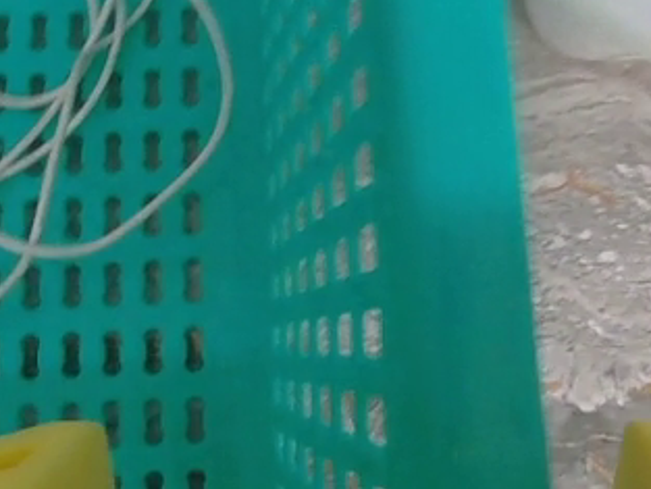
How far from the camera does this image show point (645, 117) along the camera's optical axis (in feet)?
0.67

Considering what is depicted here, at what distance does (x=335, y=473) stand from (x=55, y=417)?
85 mm

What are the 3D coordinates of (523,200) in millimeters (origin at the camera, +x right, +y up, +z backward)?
(21, 5, -86)

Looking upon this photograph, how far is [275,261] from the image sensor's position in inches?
6.83

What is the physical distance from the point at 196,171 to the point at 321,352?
0.237 ft

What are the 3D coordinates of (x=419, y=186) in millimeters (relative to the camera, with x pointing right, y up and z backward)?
(10, 6, -86)

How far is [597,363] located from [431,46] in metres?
0.13

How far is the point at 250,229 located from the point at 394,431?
9.8cm

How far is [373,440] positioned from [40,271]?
0.364ft

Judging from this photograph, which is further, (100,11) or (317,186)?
(100,11)

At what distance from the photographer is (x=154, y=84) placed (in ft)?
0.63

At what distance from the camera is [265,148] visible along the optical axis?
18.7 cm

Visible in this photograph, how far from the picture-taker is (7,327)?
0.19m

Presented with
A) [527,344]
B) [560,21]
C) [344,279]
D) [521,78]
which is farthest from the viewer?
[521,78]

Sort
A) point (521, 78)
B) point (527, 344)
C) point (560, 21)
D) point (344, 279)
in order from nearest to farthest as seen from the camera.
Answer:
point (527, 344), point (344, 279), point (560, 21), point (521, 78)

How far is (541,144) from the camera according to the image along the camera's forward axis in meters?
0.20

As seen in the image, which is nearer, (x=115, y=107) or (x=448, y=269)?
(x=448, y=269)

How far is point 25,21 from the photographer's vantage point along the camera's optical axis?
0.19 metres

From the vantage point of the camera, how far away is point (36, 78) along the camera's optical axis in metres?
0.19

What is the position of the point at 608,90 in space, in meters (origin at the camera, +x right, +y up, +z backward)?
(0.073, 0.039, -0.204)

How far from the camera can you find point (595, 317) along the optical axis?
0.648ft

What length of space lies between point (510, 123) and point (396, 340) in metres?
0.03
